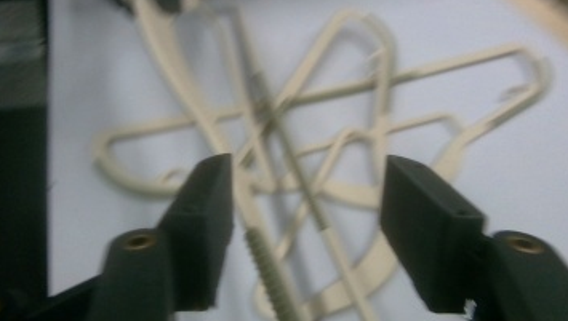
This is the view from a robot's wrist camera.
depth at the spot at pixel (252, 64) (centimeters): 32.0
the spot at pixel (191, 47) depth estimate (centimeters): 32.9
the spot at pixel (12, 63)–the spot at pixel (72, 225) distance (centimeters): 139.1
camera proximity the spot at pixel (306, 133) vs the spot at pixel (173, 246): spot at pixel (173, 246)
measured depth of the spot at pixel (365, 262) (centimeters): 22.3
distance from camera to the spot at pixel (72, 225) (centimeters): 22.1
